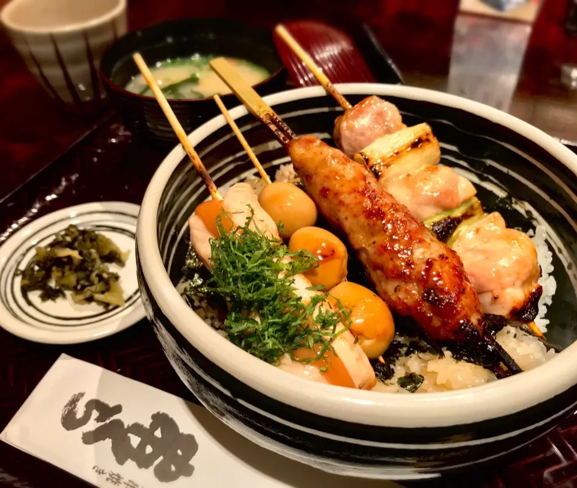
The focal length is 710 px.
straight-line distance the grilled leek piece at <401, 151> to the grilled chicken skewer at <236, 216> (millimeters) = 70
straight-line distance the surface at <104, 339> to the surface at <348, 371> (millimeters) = 99
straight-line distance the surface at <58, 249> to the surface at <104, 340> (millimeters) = 52
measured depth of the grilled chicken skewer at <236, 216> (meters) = 0.24
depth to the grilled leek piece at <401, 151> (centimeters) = 26
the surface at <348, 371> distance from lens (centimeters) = 21
